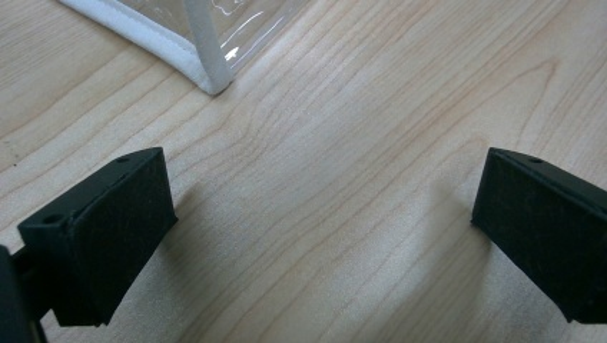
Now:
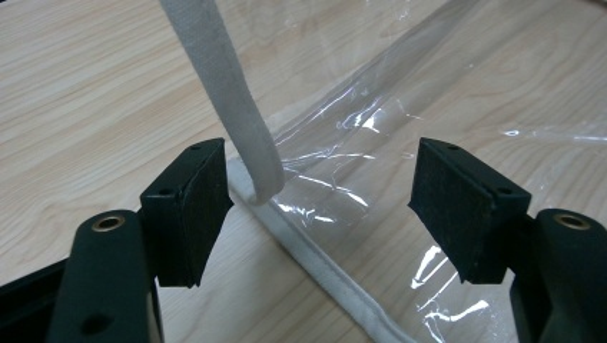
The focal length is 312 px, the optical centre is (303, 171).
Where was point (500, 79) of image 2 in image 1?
out of view
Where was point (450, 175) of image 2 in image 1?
on the gripper
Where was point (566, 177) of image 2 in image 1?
out of view
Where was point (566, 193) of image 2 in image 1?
out of view
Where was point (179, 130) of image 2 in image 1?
out of view
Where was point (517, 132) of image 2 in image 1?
out of view
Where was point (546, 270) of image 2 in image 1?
on the gripper
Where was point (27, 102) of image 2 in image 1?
out of view
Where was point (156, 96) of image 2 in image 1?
out of view
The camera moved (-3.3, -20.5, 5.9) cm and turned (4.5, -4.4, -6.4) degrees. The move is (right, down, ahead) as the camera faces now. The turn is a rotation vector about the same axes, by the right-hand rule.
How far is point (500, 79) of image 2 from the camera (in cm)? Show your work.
In image 1: out of view, so can't triangulate
Estimated depth ~ 23.0 cm
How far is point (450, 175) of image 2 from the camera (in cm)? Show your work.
In image 1: it moves with the camera, so can't triangulate
Estimated depth ~ 8.9 cm
